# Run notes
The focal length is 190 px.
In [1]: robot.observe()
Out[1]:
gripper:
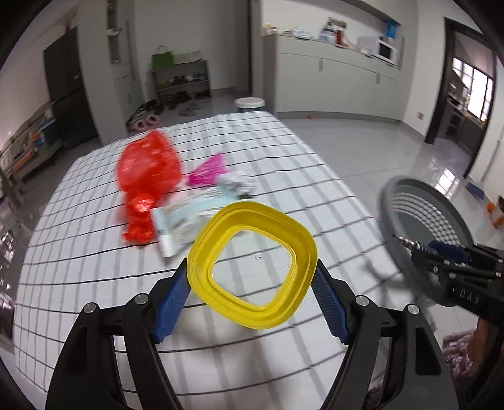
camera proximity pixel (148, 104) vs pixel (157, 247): pixel (157, 247)
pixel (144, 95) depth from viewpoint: 2197 millimetres
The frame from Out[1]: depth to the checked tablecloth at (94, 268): 197 millimetres
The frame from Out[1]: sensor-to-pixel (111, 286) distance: 182 millimetres
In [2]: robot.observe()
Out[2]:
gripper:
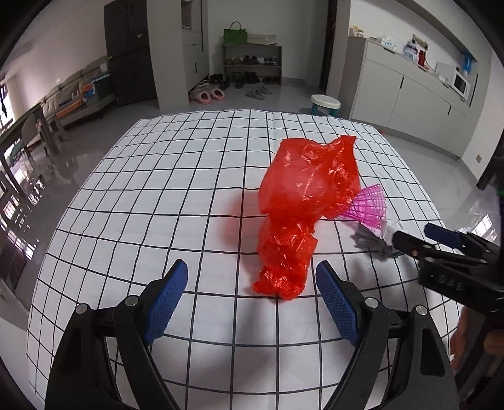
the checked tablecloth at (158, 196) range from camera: 250 millimetres
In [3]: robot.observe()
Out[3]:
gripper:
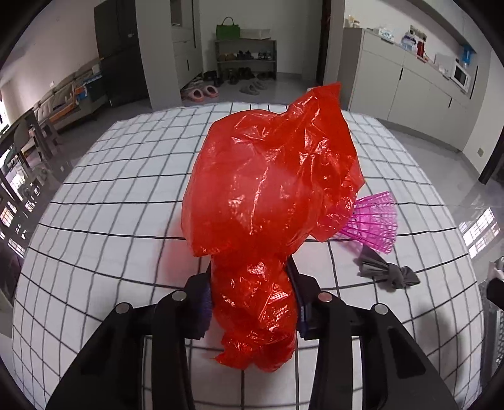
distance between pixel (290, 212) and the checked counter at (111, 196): 247 millimetres
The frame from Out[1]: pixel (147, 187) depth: 229 millimetres
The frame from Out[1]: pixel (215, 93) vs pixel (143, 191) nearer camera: pixel (143, 191)
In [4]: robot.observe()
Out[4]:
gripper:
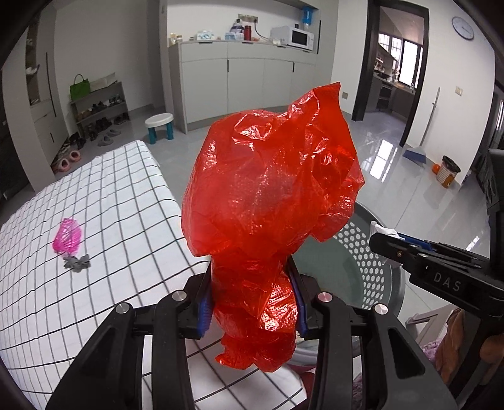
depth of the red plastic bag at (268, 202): 61 millimetres
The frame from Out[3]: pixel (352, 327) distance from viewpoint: 61 millimetres
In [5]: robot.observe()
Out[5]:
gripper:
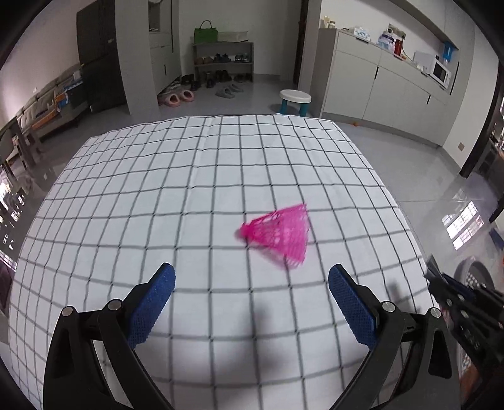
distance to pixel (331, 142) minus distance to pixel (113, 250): 168 millimetres
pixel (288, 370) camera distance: 125 millimetres
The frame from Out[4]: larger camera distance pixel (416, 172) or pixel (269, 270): pixel (416, 172)
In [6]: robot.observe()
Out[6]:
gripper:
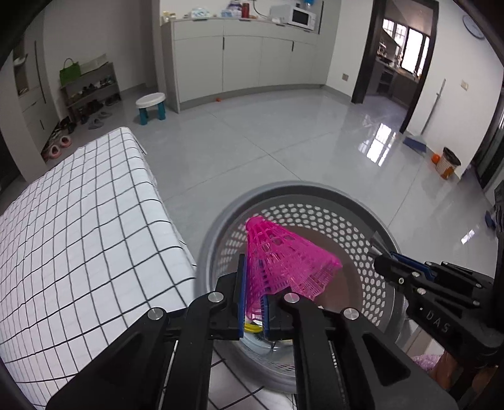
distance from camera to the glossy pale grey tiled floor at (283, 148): 1123 millimetres
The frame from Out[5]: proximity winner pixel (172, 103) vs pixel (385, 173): pixel (385, 173)
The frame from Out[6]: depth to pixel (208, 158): 1027 millimetres
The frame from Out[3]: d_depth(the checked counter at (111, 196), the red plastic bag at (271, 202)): 139 millimetres
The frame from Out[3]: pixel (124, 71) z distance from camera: 1553 millimetres
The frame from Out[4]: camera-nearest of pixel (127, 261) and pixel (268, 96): pixel (127, 261)
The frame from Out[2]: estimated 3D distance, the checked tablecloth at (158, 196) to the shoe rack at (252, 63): 2617 millimetres
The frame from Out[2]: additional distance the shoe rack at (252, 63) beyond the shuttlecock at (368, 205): 1810 millimetres
